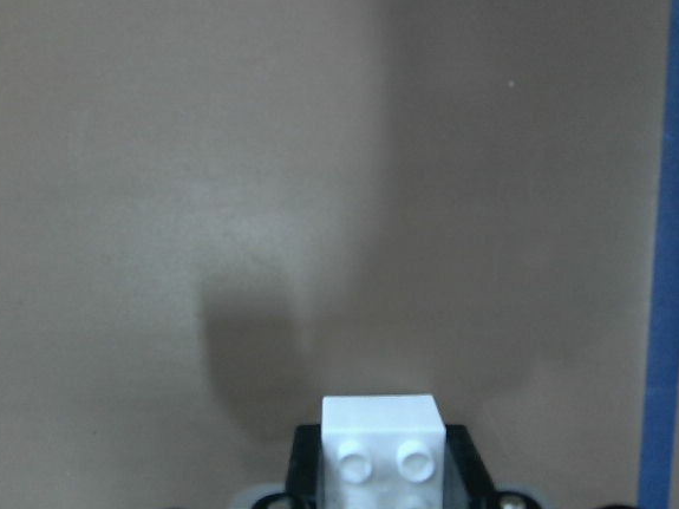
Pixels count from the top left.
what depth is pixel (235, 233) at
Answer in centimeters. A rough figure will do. approx. 16 centimeters
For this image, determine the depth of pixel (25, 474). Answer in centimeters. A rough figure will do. approx. 17 centimeters
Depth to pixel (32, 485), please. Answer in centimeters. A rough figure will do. approx. 17 centimeters
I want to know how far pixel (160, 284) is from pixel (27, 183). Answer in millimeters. approx. 45 millimeters
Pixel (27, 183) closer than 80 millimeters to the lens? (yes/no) no
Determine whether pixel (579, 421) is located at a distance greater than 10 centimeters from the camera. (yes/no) yes
